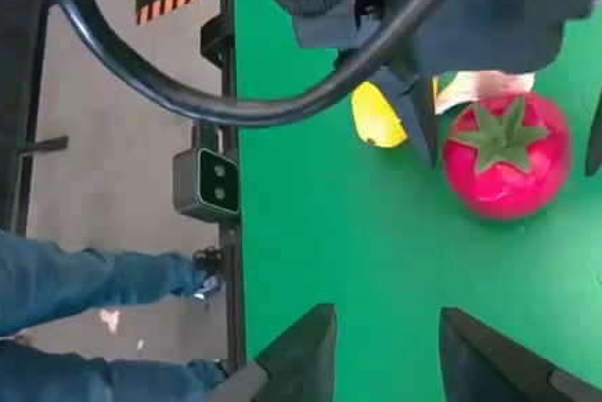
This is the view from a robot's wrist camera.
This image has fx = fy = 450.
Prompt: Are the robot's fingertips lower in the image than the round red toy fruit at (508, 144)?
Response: yes

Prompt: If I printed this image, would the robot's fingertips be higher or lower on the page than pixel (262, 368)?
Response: higher

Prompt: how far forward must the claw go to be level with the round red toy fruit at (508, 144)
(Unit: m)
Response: 0.129

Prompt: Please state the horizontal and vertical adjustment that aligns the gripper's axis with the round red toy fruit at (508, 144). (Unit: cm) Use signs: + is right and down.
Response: [6.7, -2.5]

